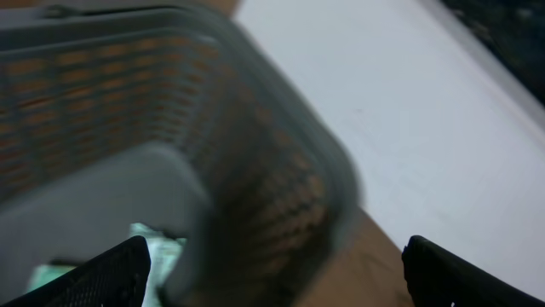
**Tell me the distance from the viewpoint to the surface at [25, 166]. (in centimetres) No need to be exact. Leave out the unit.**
31

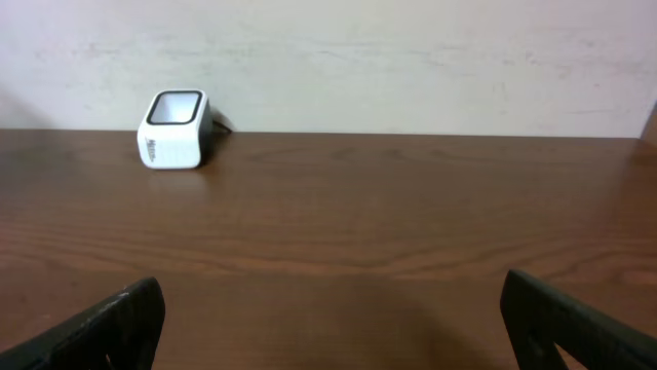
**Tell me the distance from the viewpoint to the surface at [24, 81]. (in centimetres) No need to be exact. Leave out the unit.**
59

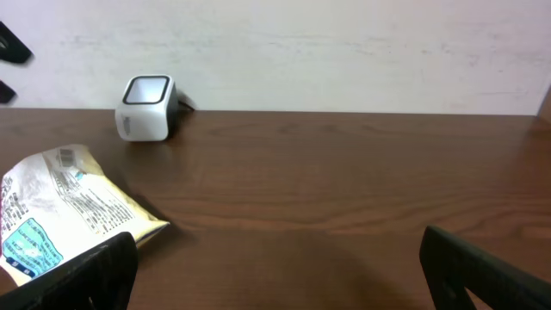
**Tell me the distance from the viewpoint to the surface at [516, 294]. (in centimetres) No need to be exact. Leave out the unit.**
6

